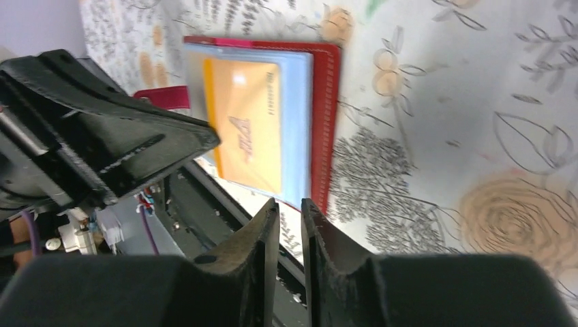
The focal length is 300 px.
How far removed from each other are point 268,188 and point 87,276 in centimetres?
16.8

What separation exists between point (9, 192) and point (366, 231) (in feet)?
0.76

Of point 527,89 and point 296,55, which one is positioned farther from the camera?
point 296,55

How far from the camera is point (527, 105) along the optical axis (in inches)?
3.92

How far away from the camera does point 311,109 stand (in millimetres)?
162

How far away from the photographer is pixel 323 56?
148 mm

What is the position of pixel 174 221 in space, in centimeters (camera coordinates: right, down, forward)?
(-14.9, 6.9, 37.5)

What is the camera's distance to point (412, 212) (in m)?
0.14

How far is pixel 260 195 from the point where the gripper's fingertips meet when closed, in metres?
0.08

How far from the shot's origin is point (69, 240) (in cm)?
112.9

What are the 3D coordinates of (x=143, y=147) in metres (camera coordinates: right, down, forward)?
(-0.099, -0.013, 0.195)

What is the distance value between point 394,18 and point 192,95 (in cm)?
17.3

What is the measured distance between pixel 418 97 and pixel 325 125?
0.05 meters

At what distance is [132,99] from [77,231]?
1203mm

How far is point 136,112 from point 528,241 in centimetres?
21.5

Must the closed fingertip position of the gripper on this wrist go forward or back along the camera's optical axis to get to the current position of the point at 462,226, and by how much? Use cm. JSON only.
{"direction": "back", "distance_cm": 2.4}

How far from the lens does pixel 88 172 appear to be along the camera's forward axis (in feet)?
0.61

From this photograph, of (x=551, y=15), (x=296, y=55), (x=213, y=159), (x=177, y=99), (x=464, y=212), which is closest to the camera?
(x=551, y=15)

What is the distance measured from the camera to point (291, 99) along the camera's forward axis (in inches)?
6.38

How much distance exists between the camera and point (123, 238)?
0.69m

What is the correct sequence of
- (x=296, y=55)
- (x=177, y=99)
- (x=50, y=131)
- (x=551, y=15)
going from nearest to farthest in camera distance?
(x=551, y=15) → (x=296, y=55) → (x=50, y=131) → (x=177, y=99)

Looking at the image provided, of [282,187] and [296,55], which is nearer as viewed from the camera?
[296,55]

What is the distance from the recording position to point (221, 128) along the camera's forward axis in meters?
0.20

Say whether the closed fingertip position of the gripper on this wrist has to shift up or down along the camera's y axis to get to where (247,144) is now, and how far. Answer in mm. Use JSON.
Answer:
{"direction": "up", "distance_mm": 33}

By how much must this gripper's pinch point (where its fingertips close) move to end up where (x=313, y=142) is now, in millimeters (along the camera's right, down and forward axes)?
(13, -32, 20)

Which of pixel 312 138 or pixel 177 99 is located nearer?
pixel 312 138

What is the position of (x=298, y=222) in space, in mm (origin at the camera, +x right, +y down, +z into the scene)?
(4, 39, 205)
